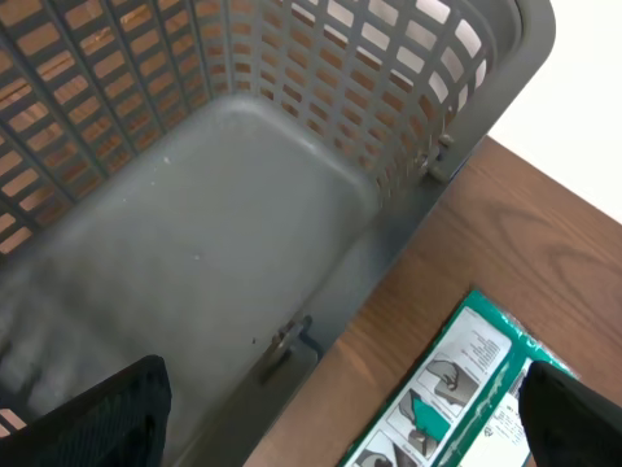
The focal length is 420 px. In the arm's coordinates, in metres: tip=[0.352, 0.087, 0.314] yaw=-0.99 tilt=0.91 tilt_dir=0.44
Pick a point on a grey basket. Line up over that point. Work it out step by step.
Grey basket: pixel (69, 78)
Spot straight below the gripper: (281, 420)
Error right in the picture ≈ -0.182 m
Error up in the picture ≈ 0.228 m
Picture right, in the arm's axes = (cos(yaw), sin(yaw)) = (cos(-0.99), sin(-0.99)) = (0.549, -0.836)
Picture up, in the arm's axes = (-sin(yaw), cos(yaw)) = (0.836, 0.549)
Move = error right × picture right + error up × picture up = -0.182 × (0.549, -0.836) + 0.228 × (0.836, 0.549) = (0.091, 0.277) m
Goal = tip + move = (0.352, 0.087) + (0.091, 0.277) = (0.443, 0.364) m
Distance to move = √(0.091² + 0.277²) = 0.292 m
Lined up before the move (within 0.02 m)? 0.292 ≥ 0.02, so no
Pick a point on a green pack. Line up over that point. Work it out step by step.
Green pack: pixel (446, 423)
Spot straight below the gripper: (281, 420)
Error right in the picture ≈ 0.152 m
Error up in the picture ≈ -0.002 m
Picture right, in the arm's axes = (cos(yaw), sin(yaw)) = (cos(-0.99), sin(-0.99)) = (0.549, -0.836)
Picture up, in the arm's axes = (-sin(yaw), cos(yaw)) = (0.836, 0.549)
Move = error right × picture right + error up × picture up = 0.152 × (0.549, -0.836) + (-0.002) × (0.836, 0.549) = (0.082, -0.128) m
Goal = tip + move = (0.352, 0.087) + (0.082, -0.128) = (0.434, -0.041) m
Distance to move = √(0.082² + (-0.128)²) = 0.152 m
Lined up before the move (within 0.02 m)? 0.152 ≥ 0.02, so no
